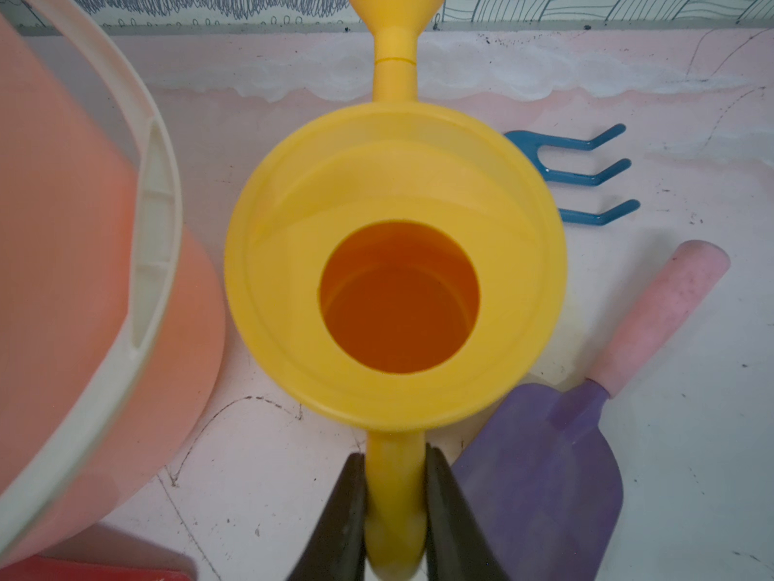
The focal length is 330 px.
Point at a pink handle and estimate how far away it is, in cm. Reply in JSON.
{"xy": [697, 265], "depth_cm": 18.3}
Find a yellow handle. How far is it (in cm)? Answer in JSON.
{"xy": [397, 515], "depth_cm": 8.2}
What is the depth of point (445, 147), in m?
0.10
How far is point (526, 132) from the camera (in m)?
0.25
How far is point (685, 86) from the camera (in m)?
0.28
